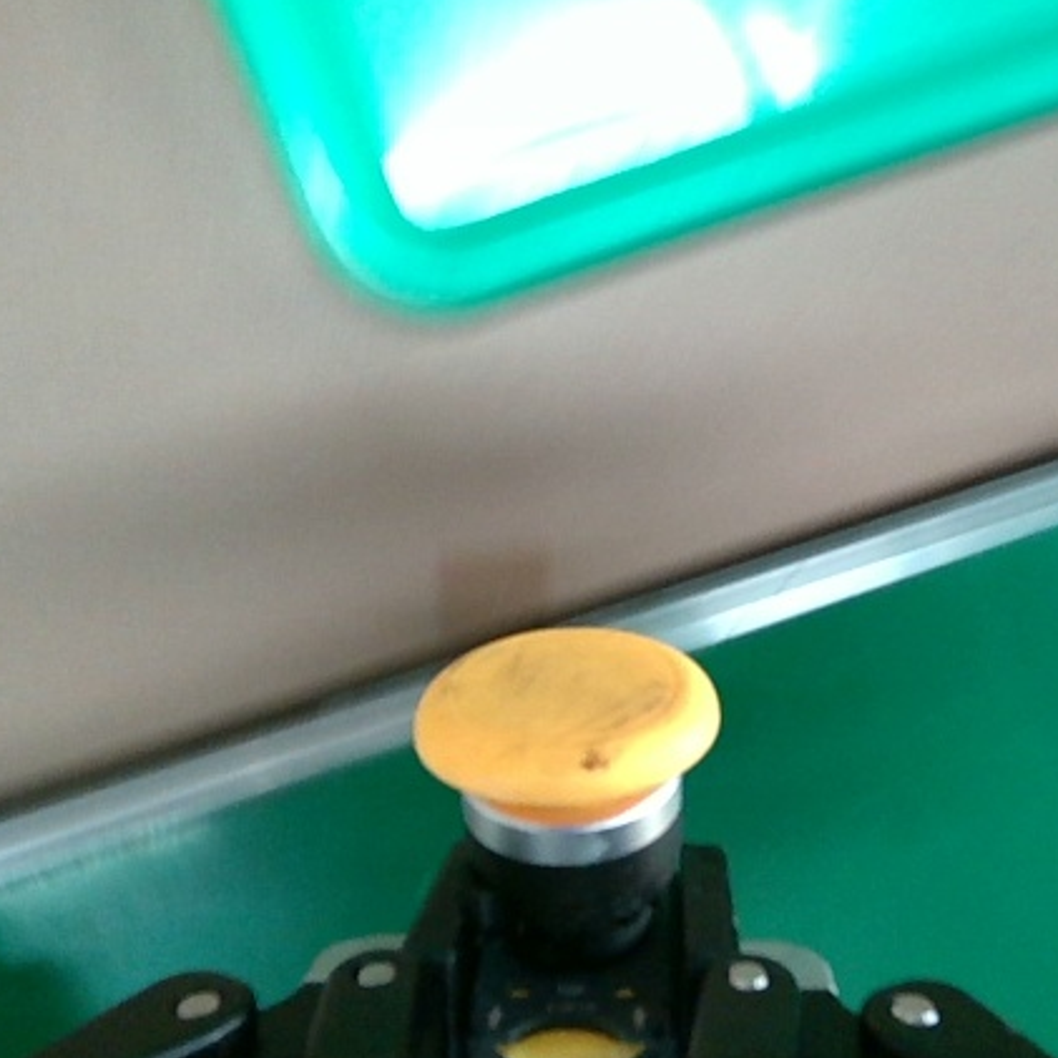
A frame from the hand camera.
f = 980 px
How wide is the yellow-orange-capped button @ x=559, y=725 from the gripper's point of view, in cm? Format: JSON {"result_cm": 4.0}
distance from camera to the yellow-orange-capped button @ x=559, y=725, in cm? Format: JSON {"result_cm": 12.6}
